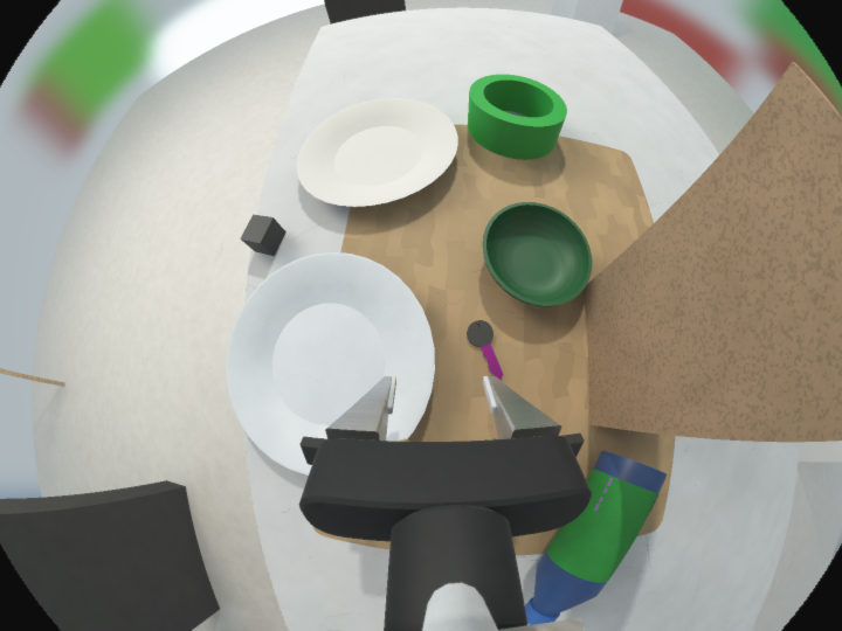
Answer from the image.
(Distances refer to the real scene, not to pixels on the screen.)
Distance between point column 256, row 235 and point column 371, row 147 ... 15.3cm
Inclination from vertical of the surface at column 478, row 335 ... 90 deg
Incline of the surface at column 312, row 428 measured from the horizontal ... 23 deg
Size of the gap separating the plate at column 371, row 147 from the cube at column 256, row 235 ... 4.1cm
